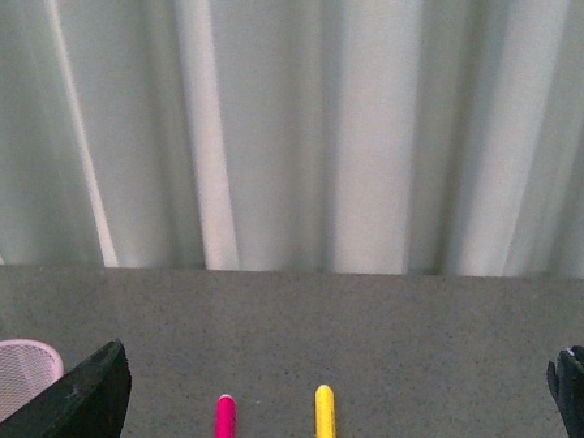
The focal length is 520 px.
The pink pen within 50 cm of the fingers' ends? Return JSON.
=> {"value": true}
